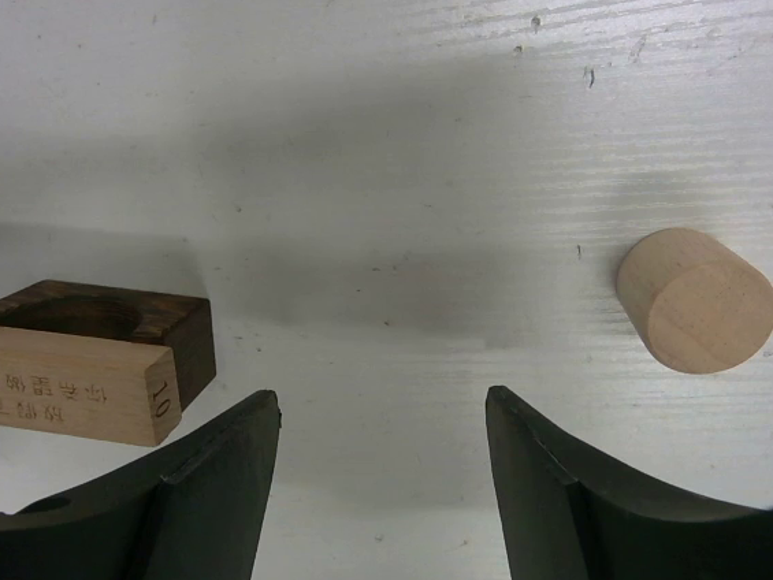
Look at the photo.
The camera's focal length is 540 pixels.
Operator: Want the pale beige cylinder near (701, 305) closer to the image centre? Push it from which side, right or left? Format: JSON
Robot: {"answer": "right"}
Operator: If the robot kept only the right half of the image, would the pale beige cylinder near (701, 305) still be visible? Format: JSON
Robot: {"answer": "yes"}
